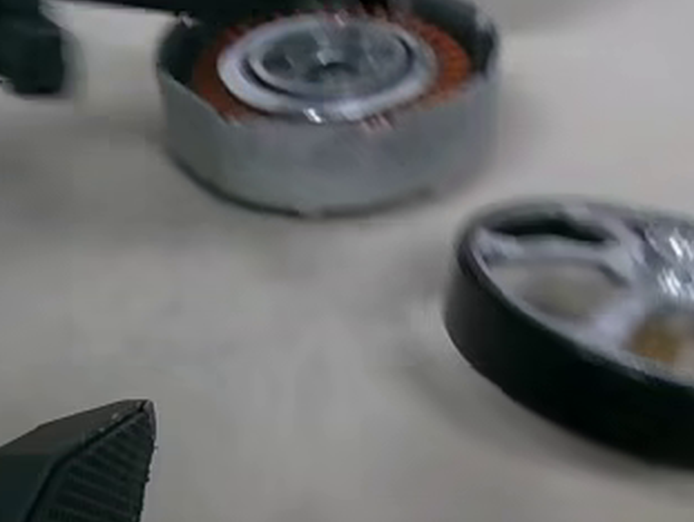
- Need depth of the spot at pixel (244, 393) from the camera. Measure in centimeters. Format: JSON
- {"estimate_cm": 17.7}
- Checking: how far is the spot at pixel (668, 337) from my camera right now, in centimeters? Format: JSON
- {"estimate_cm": 15.3}
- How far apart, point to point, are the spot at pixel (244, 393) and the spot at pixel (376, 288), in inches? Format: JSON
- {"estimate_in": 1.7}
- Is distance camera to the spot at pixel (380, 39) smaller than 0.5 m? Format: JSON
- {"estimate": true}
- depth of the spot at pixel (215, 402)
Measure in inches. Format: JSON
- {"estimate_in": 6.9}
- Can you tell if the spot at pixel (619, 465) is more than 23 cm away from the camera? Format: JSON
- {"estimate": false}
